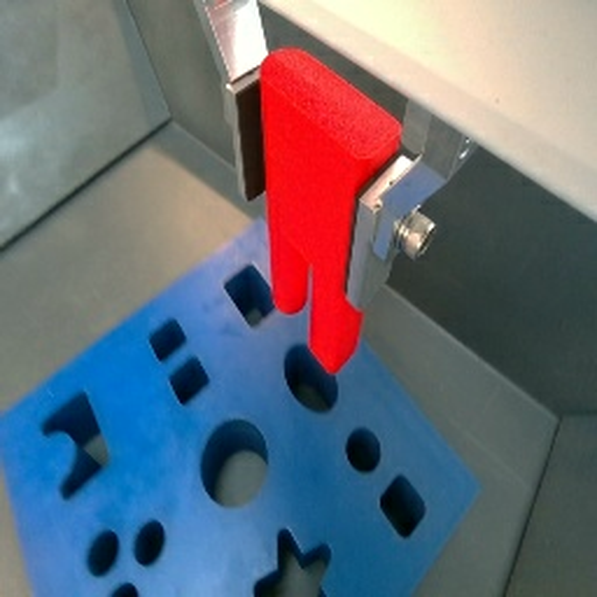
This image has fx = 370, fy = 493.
Which one is closer up, the spot at pixel [285, 297] or the spot at pixel [409, 509]? The spot at pixel [285, 297]
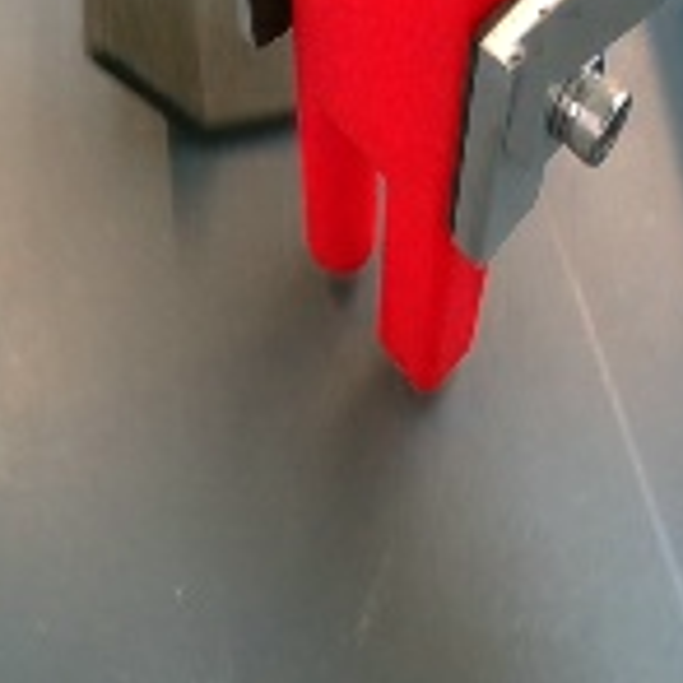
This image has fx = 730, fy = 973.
Which one is closer up, the spot at pixel [76, 239] or the spot at pixel [160, 662]? The spot at pixel [160, 662]
